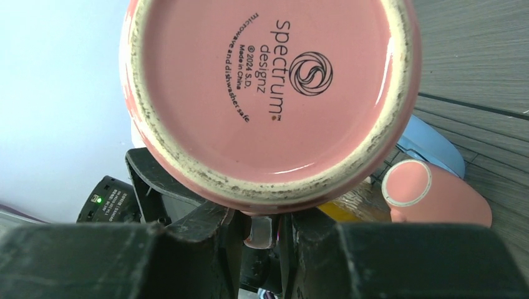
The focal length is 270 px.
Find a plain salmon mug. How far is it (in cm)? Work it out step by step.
Location: (271, 84)
Opposite edges: (127, 107), (412, 107)
Apparent span = 412 − 127 = 285 px
True span ≈ 7.9 cm
Distance from the camera = focal length × true span ÷ apparent span = 270 × 7.9 ÷ 285 = 7.5 cm
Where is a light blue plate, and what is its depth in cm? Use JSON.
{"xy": [423, 143], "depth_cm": 27.7}
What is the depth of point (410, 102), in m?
0.075
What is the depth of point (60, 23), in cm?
57.1
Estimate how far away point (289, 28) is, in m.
0.070
